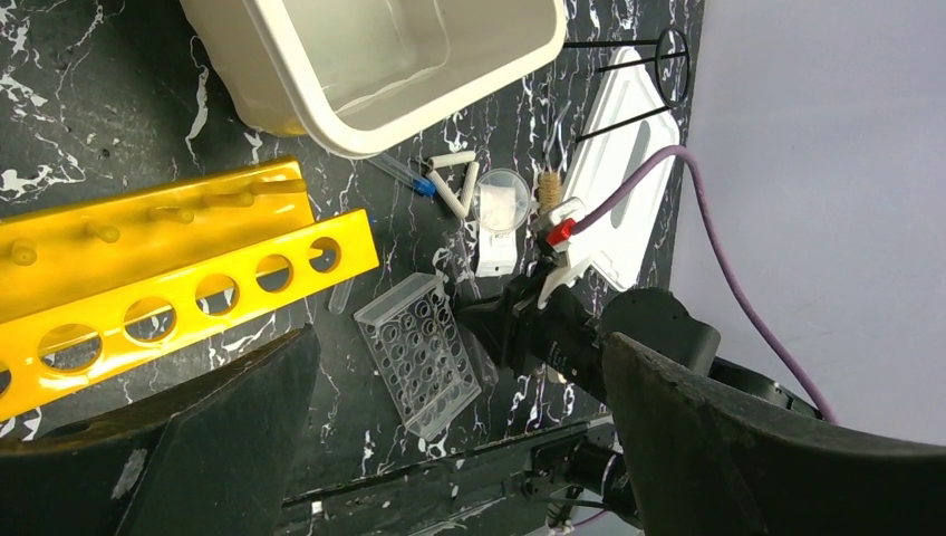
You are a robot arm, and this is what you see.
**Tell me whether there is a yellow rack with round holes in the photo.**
Yes, there is a yellow rack with round holes on the left.

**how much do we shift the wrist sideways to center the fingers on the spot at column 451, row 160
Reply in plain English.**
With respect to the gripper tips, the lateral displacement of the spot at column 451, row 160 is 1 centimeter left.

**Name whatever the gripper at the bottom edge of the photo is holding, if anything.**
Nothing visible

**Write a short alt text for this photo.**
A robot's wrist view of a black marbled surface with lab racks, a plastic tub and a second robot arm.

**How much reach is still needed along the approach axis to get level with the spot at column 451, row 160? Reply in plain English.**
The approach depth from the fingertips to the spot at column 451, row 160 is about 29 centimeters.

